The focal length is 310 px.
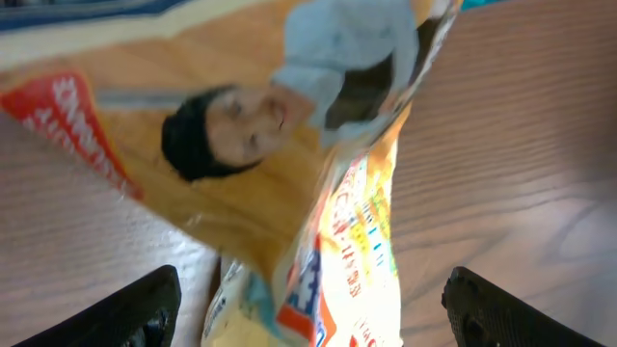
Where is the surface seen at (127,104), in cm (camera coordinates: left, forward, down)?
(3.5, 5.9, -1.3)

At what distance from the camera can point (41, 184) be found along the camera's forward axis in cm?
11.7

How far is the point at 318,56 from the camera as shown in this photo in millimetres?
68

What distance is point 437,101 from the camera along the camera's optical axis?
0.516 ft

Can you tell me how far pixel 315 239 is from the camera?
0.389 feet

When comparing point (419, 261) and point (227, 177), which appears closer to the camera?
point (227, 177)

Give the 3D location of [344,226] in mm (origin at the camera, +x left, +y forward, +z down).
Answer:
(-15, 138, 23)

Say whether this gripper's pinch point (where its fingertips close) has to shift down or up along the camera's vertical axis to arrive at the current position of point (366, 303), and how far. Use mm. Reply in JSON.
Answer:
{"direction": "down", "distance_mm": 30}

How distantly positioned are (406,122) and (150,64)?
0.404ft

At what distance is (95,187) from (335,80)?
0.11 m

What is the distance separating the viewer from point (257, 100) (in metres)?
0.06

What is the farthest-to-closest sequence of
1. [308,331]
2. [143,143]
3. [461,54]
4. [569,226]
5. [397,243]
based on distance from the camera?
[569,226] → [397,243] → [461,54] → [308,331] → [143,143]

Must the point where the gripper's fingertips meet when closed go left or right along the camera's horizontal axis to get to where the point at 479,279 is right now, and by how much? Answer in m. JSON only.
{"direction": "right", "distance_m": 0.045}

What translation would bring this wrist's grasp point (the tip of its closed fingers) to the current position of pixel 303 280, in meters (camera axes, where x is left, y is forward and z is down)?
(0.001, 0.005, 0.001)

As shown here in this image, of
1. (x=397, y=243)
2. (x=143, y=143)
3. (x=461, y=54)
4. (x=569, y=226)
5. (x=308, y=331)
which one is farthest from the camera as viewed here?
(x=569, y=226)

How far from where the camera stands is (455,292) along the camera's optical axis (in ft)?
0.28

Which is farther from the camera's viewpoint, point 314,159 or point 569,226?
point 569,226

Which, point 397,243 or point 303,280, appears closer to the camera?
point 303,280

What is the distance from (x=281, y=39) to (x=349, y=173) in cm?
6.8

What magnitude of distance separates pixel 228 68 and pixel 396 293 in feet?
0.48

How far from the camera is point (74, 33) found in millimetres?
62

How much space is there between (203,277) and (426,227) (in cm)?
12.5

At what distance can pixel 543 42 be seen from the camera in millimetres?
163

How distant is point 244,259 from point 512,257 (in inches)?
8.63

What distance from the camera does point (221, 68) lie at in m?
0.06

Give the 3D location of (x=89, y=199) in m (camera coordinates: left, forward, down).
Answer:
(0.088, 0.124, 0.010)

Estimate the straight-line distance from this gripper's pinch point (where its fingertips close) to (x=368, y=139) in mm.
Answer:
51
